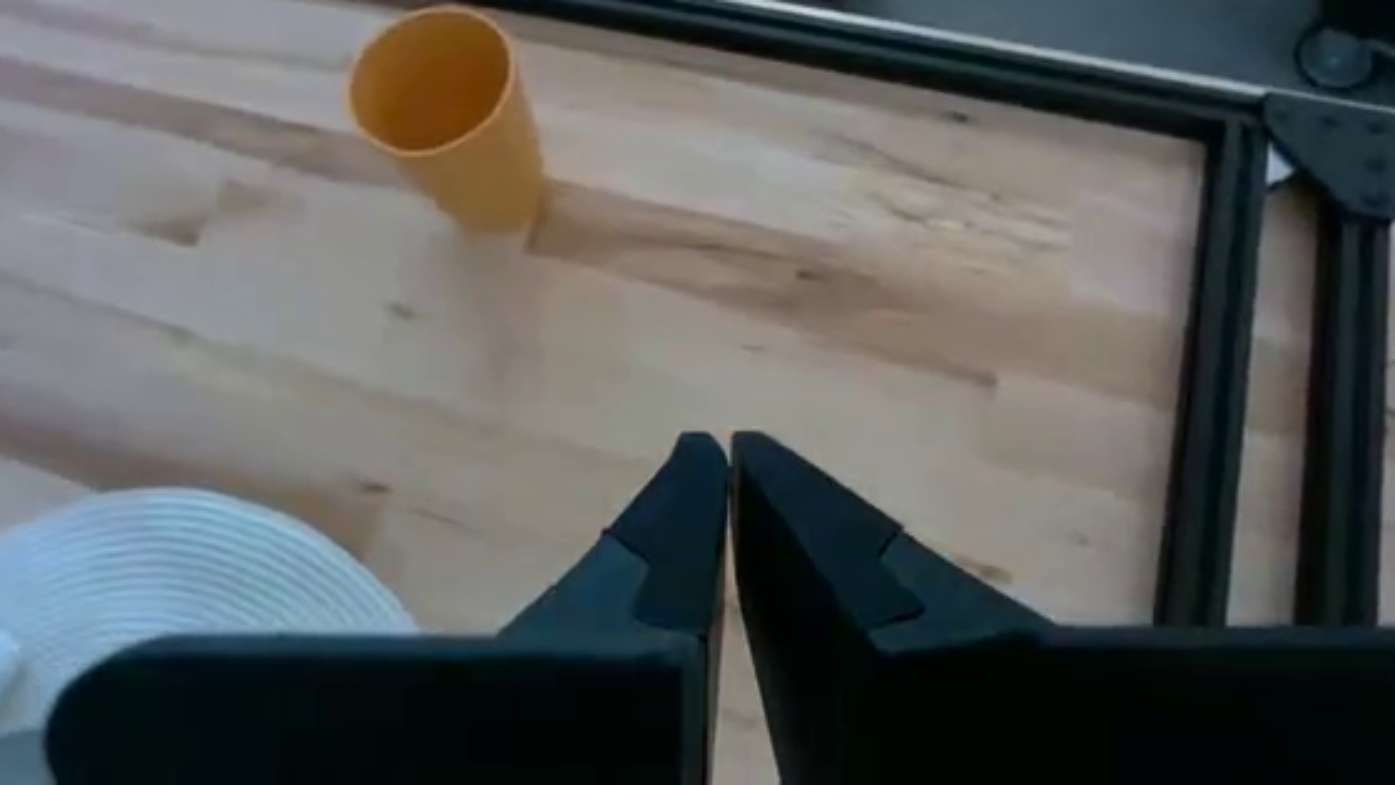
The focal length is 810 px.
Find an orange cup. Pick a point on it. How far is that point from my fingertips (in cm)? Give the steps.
Where the fingertips would meet: pixel (752, 470), depth: about 10.9 cm
Orange cup: pixel (439, 108), depth: about 41.1 cm
Ahead = object depth - fingertip depth = 41.1 - 10.9 = 30.2 cm
Right of the fingertips: about -12.9 cm
Down from the fingertips: about -13.2 cm
Total distance = sqrt(ahead^2 + right^2 + down^2) = sqrt(30.2^2 + (-12.9)^2 + (-13.2)^2) = 35.4 cm
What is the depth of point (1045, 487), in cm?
37.3
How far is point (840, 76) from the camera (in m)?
0.458
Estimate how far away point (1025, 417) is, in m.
0.384
